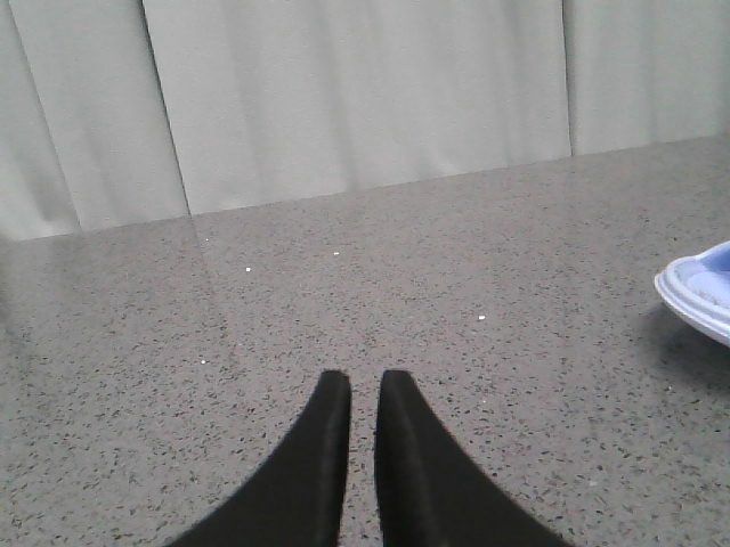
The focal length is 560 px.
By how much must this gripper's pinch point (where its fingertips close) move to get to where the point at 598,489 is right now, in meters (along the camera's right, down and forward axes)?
(0.085, 0.054, 0.090)

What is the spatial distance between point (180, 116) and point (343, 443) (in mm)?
558

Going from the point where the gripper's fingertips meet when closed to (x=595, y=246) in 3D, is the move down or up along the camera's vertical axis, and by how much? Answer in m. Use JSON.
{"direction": "up", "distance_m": 0.036}

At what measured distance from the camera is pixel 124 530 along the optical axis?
221 millimetres

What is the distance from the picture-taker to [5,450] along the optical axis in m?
0.279

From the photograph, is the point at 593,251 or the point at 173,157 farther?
the point at 173,157

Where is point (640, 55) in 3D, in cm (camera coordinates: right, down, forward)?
(29.6, -21.1, 61.2)

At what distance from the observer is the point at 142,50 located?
56.1cm

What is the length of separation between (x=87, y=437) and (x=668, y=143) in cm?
62.5

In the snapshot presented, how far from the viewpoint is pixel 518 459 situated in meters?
0.225

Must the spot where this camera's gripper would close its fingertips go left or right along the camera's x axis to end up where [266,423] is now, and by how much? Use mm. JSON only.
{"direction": "left", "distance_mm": 47}

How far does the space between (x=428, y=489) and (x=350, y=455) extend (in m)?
0.177

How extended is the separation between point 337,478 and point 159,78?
1.884 feet

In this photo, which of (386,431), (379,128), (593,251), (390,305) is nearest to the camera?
(386,431)

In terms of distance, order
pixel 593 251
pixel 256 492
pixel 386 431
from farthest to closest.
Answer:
1. pixel 593 251
2. pixel 386 431
3. pixel 256 492

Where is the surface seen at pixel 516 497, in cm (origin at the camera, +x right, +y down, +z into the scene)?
(5.5, 9.1, 20.8)

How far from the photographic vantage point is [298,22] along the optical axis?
1.875 feet

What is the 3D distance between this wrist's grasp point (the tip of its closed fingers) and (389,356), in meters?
0.193

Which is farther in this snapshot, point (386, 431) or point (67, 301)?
point (67, 301)

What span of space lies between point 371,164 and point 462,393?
1.346ft

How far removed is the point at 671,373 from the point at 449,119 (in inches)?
16.22

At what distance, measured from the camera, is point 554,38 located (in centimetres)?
59.4

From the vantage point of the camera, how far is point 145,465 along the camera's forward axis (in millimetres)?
254

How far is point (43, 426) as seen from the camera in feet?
0.960

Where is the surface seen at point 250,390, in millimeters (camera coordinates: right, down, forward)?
(-61, 73, 296)

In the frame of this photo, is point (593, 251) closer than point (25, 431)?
No

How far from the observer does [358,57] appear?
60.3 centimetres
